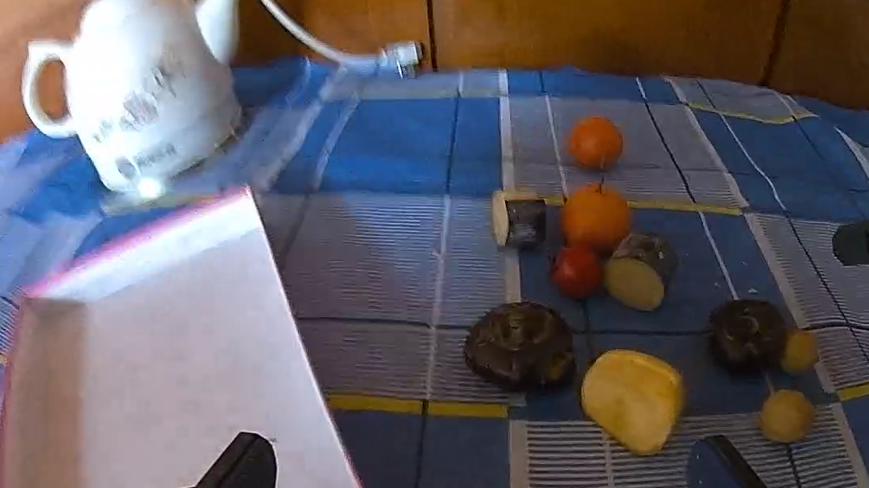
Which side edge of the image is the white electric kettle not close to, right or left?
right
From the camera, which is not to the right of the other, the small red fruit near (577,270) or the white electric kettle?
the white electric kettle
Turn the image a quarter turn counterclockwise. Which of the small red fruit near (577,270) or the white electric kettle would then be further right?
the small red fruit
